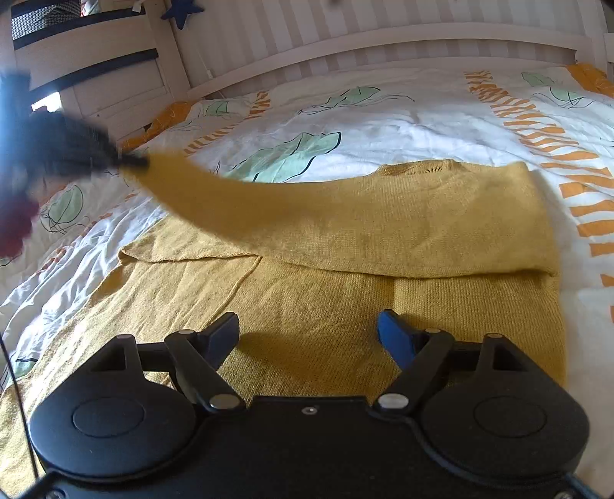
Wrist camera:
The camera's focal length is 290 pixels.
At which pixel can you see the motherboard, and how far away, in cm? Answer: I can't find the motherboard in this picture.
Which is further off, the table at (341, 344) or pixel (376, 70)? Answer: I can't tell, because I don't see any table.
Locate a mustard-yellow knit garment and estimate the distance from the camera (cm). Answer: (403, 230), 17.9 centimeters
